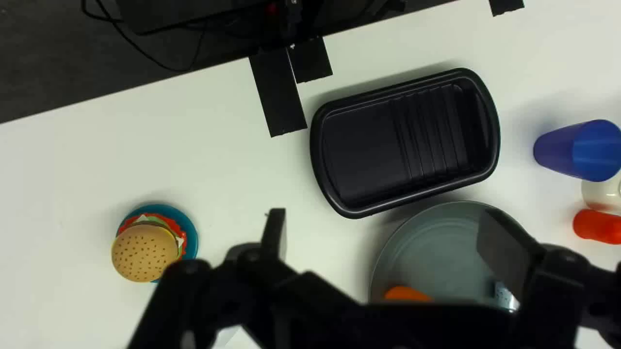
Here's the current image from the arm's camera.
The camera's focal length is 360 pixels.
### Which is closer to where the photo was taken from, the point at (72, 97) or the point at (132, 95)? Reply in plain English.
When the point at (72, 97) and the point at (132, 95) are compared by distance to the camera, the closer is the point at (132, 95).

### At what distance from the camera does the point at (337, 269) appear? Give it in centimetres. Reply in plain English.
The point at (337, 269) has a depth from the camera of 49.8 centimeters.

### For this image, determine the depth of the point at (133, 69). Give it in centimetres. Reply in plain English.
The point at (133, 69) has a depth from the camera of 116.1 centimeters.

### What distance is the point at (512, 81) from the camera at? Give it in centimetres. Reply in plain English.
The camera is separated from the point at (512, 81) by 50.6 centimeters.

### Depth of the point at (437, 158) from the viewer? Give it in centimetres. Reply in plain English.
In this image, the depth of the point at (437, 158) is roughly 50.4 centimeters.

